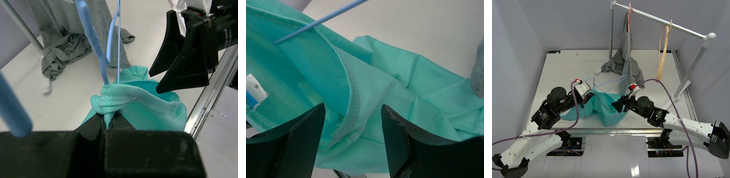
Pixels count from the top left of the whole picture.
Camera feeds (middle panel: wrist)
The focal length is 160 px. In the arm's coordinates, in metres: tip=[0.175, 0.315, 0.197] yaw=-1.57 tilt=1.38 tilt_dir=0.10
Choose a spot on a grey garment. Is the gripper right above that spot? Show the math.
Grey garment: pixel (481, 68)
Spot straight below the gripper: (400, 139)
Error right in the picture ≈ 0.130 m
Error up in the picture ≈ 0.060 m
Picture right, in the arm's axes = (cos(yaw), sin(yaw)) = (cos(-1.57), sin(-1.57)) = (0.001, -1.000)
Picture up, in the arm's axes = (-sin(yaw), cos(yaw)) = (1.000, 0.001)
Move = error right × picture right + error up × picture up = 0.130 × (0.001, -1.000) + 0.060 × (1.000, 0.001) = (0.060, -0.130) m
New position = tip + move = (0.175, 0.315) + (0.060, -0.130) = (0.235, 0.185) m
Distance to move = √(0.060² + (-0.130)²) = 0.143 m
Lined up (within 0.02 m)? 0.143 ≥ 0.02, so no
